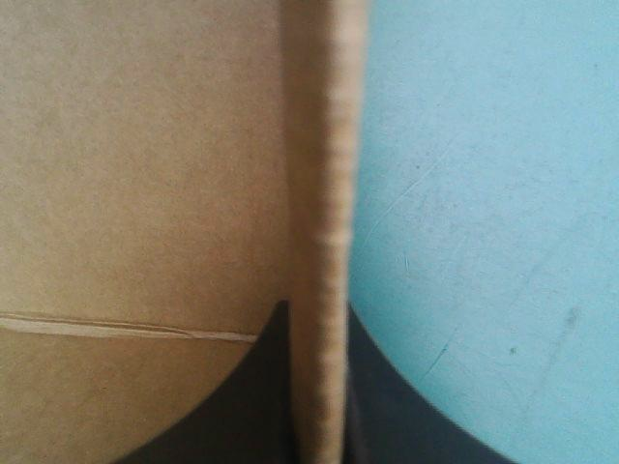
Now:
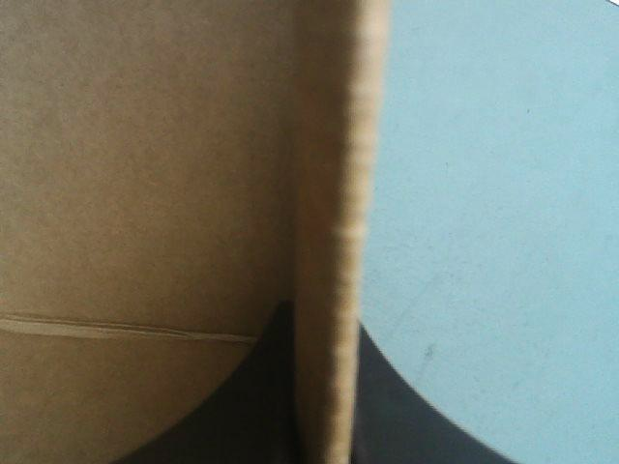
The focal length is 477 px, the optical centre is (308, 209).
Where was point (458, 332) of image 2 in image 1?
[600, 283]
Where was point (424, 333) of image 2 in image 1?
[550, 285]
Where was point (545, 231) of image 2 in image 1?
out of view
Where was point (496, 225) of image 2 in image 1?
out of view
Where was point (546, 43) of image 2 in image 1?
out of view
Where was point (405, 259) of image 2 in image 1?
[522, 191]
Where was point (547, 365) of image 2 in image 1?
out of view
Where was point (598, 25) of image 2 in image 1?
out of view
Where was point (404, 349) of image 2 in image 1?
[523, 306]
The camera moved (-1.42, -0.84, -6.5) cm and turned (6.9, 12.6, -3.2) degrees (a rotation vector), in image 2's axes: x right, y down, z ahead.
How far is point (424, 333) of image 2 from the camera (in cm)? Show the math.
Same point in image 1: (550, 285)
Lens distortion: small
With the camera's turn undone = (550, 285) rotated by (-6.9, -12.6, 3.2) degrees = (428, 347)
Disparity in y = 347 - 333 = 14 px
Pixels from centre = 347 - 209 = 138 px
Depth = (focal length * move down - pixels from centre * move ahead) / disparity = (477 * (-0.84) - 138 * (-6.5)) / 14 = (-400.68 - (-897)) / 14 = 496.32 / 14 = 35.5 cm
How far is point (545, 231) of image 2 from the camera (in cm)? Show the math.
Same point in image 1: out of view, so can't triangulate
Depth by eye ~ 37.9 cm
